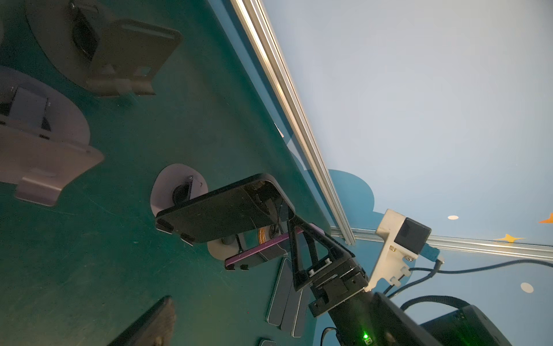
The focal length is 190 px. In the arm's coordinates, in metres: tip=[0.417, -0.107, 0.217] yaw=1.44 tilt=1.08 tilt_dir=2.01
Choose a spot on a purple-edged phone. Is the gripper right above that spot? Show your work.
Purple-edged phone: at (260, 248)
Going straight down, the gripper lands at: (104, 248)
Error right in the image ~ 0.135 m
Error up in the image ~ -0.016 m
Image right, in the arm's axes = (cos(yaw), sin(yaw)) = (cos(1.44), sin(1.44)) = (0.130, 0.991)
Image up, in the arm's axes = (-sin(yaw), cos(yaw)) = (-0.991, 0.130)
Move = error right * image right + error up * image up = 0.135 * (0.130, 0.991) + (-0.016) * (-0.991, 0.130) = (0.033, 0.132) m
Goal = tip + move = (0.417, -0.107) + (0.033, 0.132) = (0.450, 0.025) m
Distance to move = sqrt(0.033**2 + 0.132**2) = 0.136 m
Lined up (within 0.02 m)? 0.136 >= 0.02, so no
